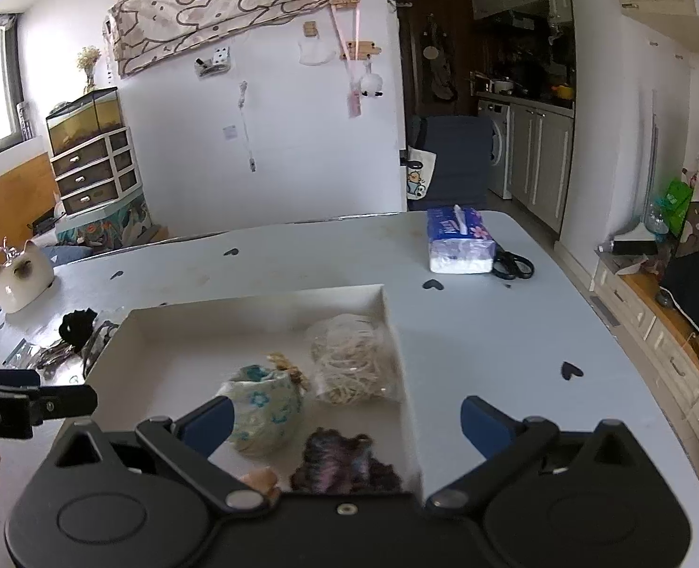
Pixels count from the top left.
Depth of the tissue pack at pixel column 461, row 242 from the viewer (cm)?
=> 45.0 cm
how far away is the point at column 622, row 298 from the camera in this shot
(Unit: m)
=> 1.325 m
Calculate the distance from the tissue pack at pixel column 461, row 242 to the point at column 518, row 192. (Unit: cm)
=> 242.8 cm
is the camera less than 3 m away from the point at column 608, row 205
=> yes
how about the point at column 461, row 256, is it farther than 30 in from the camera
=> no
